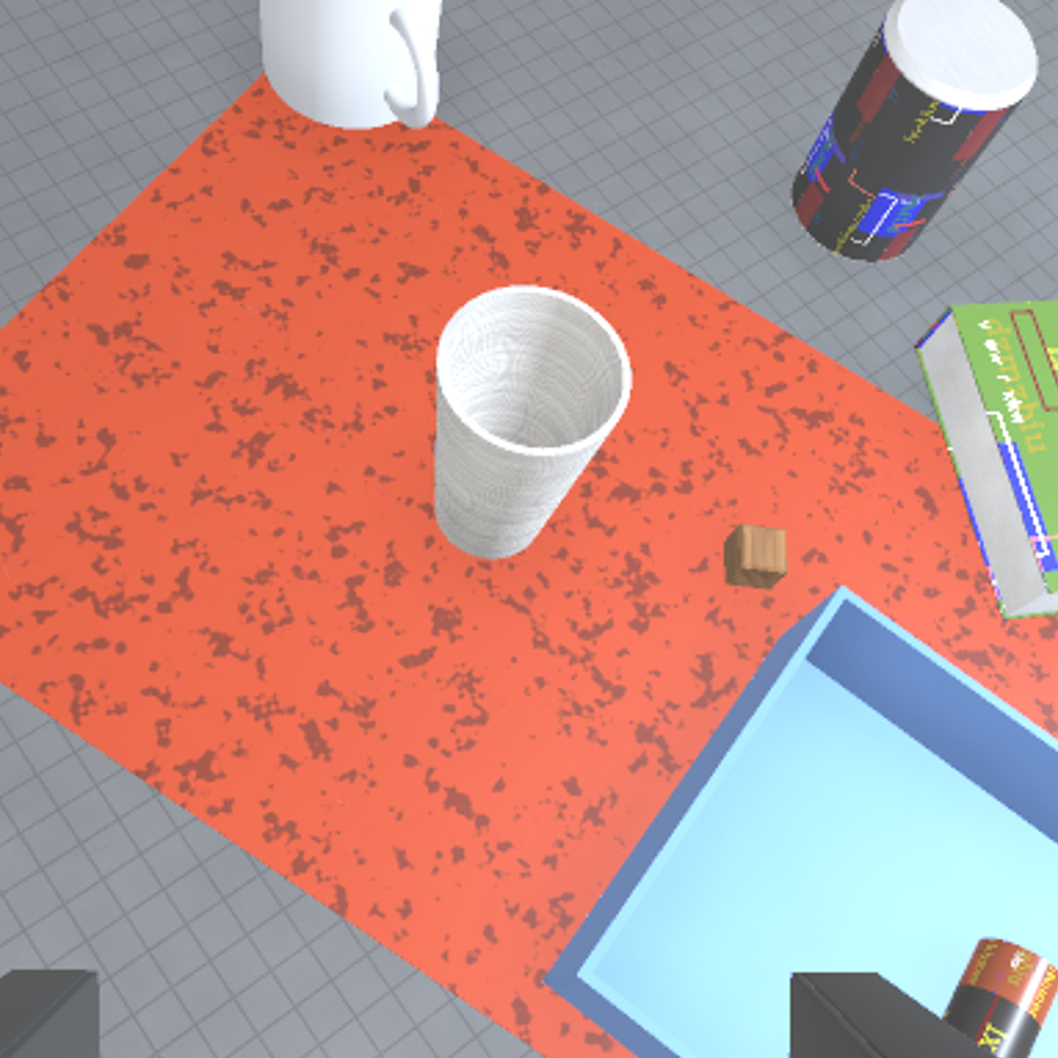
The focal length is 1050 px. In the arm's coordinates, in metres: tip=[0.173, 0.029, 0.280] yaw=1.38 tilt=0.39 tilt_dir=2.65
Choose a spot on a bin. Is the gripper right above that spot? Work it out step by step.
Bin: pixel (935, 863)
Where the gripper would land: (360, 1029)
Gap right in the picture ≈ 0.249 m
Gap up in the picture ≈ 0.070 m
Picture right, in the arm's axes = (cos(yaw), sin(yaw)) = (cos(1.38), sin(1.38)) = (0.190, 0.982)
Picture up, in the arm's axes = (-sin(yaw), cos(yaw)) = (-0.982, 0.190)
Move = gap right × picture right + gap up × picture up = 0.249 × (0.190, 0.982) + 0.070 × (-0.982, 0.190) = (-0.021, 0.258) m
Goal = tip + move = (0.173, 0.029) + (-0.021, 0.258) = (0.152, 0.287) m
Distance to move = √((-0.021)² + 0.258²) = 0.259 m
Lined up (within 0.02 m)? 0.259 ≥ 0.02, so no
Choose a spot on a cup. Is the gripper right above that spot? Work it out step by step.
Cup: pixel (529, 399)
Where the gripper would land: (360, 1029)
Gap right in the picture ≈ 0.062 m
Gap up in the picture ≈ 0.256 m
Picture right, in the arm's axes = (cos(yaw), sin(yaw)) = (cos(1.38), sin(1.38)) = (0.190, 0.982)
Picture up, in the arm's axes = (-sin(yaw), cos(yaw)) = (-0.982, 0.190)
Move = gap right × picture right + gap up × picture up = 0.062 × (0.190, 0.982) + 0.256 × (-0.982, 0.190) = (-0.240, 0.110) m
Goal = tip + move = (0.173, 0.029) + (-0.240, 0.110) = (-0.067, 0.139) m
Distance to move = √((-0.240)² + 0.110²) = 0.264 m
Lined up (within 0.02 m)? 0.264 ≥ 0.02, so no
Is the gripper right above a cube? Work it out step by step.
Cube: pixel (755, 556)
Where the gripper would land: (360, 1029)
Gap right in the picture ≈ 0.172 m
Gap up in the picture ≈ 0.203 m
Picture right, in the arm's axes = (cos(yaw), sin(yaw)) = (cos(1.38), sin(1.38)) = (0.190, 0.982)
Picture up, in the arm's axes = (-sin(yaw), cos(yaw)) = (-0.982, 0.190)
Move = gap right × picture right + gap up × picture up = 0.172 × (0.190, 0.982) + 0.203 × (-0.982, 0.190) = (-0.167, 0.207) m
Goal = tip + move = (0.173, 0.029) + (-0.167, 0.207) = (0.006, 0.236) m
Distance to move = √((-0.167)² + 0.207²) = 0.266 m
Lined up (within 0.02 m)? 0.266 ≥ 0.02, so no
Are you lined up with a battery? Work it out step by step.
Battery: pixel (1004, 998)
Where the gripper would land: (360, 1029)
Gap right in the picture ≈ 0.251 m
Gap up in the picture ≈ 0.013 m
Picture right, in the arm's axes = (cos(yaw), sin(yaw)) = (cos(1.38), sin(1.38)) = (0.190, 0.982)
Picture up, in the arm's axes = (-sin(yaw), cos(yaw)) = (-0.982, 0.190)
Move = gap right × picture right + gap up × picture up = 0.251 × (0.190, 0.982) + 0.013 × (-0.982, 0.190) = (0.035, 0.249) m
Goal = tip + move = (0.173, 0.029) + (0.035, 0.249) = (0.208, 0.278) m
Distance to move = √(0.035² + 0.249²) = 0.251 m
Lined up (within 0.02 m)? 0.251 ≥ 0.02, so no
